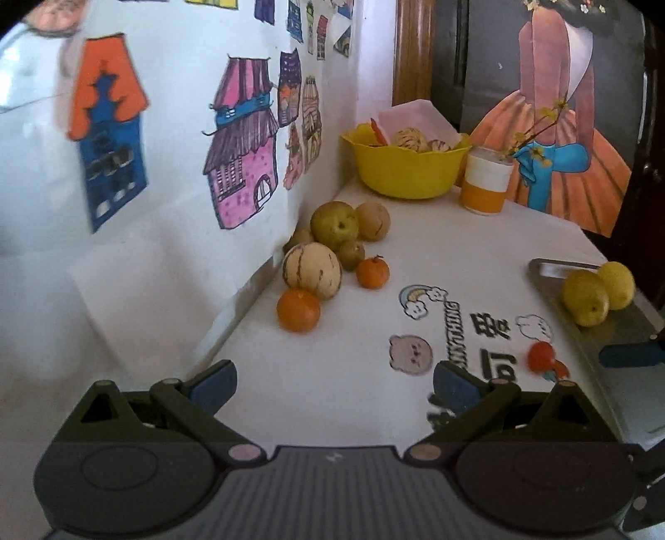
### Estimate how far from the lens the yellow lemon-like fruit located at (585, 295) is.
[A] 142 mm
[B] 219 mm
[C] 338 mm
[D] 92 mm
B

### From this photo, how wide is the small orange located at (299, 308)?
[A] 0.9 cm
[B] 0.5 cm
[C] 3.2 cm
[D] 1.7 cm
C

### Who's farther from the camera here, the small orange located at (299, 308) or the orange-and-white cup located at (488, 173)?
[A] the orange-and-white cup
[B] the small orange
A

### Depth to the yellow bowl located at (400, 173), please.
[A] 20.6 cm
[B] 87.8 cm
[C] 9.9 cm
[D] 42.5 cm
D

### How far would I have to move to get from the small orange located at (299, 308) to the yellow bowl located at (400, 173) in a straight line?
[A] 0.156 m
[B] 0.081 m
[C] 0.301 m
C

